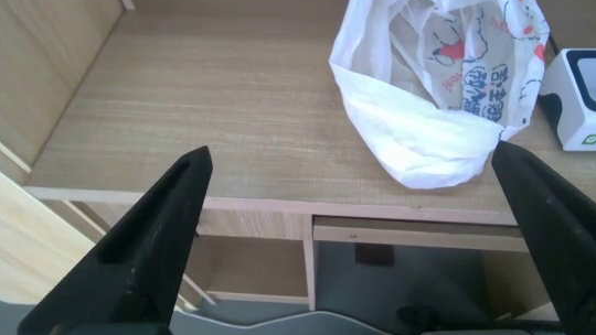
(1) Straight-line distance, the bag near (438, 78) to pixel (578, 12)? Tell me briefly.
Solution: Somewhere around 33 centimetres.
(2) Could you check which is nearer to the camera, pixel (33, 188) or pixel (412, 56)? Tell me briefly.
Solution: It's pixel (33, 188).
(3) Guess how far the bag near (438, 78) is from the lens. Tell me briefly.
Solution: It's roughly 47 centimetres from the lens.
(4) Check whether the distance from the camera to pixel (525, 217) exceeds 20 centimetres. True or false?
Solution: False
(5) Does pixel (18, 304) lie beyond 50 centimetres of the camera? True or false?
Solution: True
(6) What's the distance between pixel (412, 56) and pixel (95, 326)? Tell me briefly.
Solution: About 50 centimetres, straight-line.
